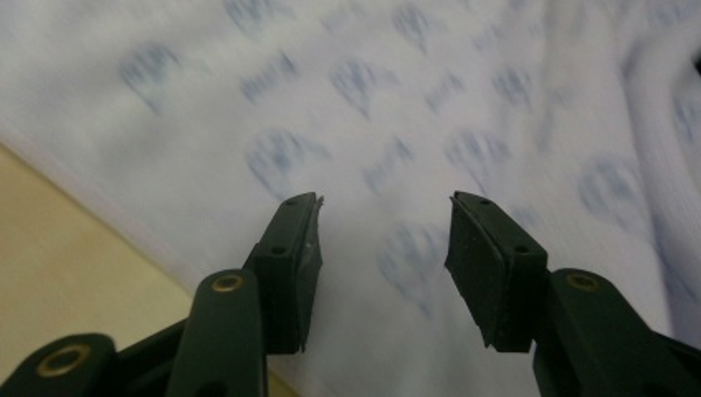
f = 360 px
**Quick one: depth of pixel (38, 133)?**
0.122 m.

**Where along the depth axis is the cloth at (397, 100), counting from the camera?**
0.168 m.

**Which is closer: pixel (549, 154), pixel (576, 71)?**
Pixel (549, 154).

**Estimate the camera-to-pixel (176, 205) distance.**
0.123 m.

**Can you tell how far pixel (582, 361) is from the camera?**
0.054 m.

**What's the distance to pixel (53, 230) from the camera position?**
0.110 m.

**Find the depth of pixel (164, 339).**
0.064 m.

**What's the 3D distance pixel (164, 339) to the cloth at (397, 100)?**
0.138 m.

